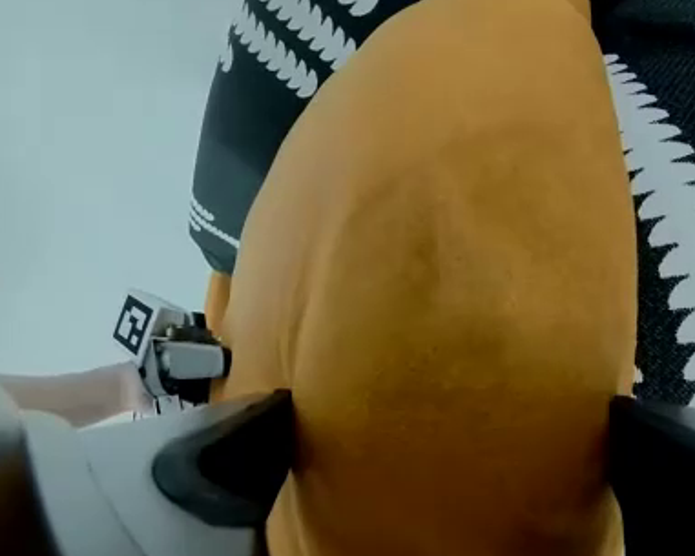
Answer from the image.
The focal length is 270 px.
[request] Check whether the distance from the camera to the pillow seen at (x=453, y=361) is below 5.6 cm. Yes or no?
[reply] No
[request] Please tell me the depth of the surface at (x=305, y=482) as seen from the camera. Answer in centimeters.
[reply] 10.5 cm
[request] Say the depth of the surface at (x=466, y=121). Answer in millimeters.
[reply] 95 mm
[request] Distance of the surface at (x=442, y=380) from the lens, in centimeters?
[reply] 8.1 cm
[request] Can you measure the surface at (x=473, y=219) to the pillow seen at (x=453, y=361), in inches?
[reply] 1.9 in
